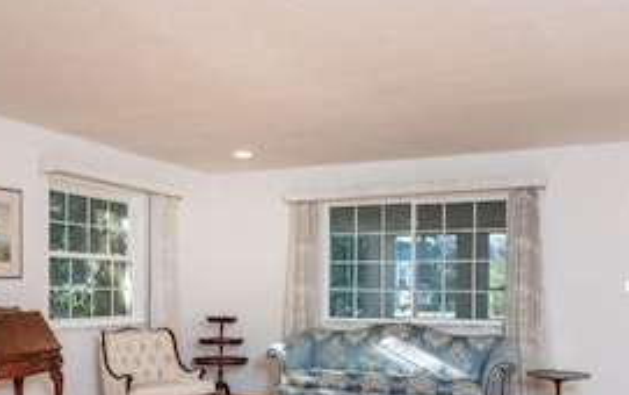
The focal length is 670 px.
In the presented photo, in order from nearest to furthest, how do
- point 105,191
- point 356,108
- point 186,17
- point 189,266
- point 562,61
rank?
point 186,17
point 562,61
point 356,108
point 105,191
point 189,266

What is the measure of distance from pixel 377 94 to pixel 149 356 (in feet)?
9.66

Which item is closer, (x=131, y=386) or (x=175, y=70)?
(x=175, y=70)

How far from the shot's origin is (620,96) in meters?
4.45

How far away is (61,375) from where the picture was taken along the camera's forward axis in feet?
15.4

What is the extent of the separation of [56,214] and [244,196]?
7.25 feet

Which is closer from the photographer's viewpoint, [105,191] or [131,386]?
[131,386]

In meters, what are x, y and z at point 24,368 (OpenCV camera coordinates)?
(-1.97, 1.16, 4.30)

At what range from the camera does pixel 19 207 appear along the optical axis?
4888 mm

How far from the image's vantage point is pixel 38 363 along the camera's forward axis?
4437 mm

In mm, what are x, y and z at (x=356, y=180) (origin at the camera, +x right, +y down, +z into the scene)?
(390, -137, 6656)

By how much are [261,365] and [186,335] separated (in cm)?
84

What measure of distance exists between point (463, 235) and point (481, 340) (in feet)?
3.47

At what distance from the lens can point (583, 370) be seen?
5689 mm

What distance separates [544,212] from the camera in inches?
236

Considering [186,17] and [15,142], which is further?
[15,142]

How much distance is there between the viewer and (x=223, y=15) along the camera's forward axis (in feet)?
10.0

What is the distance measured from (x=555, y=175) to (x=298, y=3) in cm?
376

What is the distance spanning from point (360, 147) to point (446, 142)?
72 cm

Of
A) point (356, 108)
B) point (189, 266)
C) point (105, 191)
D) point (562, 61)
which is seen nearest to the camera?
point (562, 61)

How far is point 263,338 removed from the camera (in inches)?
270

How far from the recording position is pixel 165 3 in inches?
115

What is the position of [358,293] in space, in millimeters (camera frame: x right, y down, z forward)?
(428, 985, 6660)
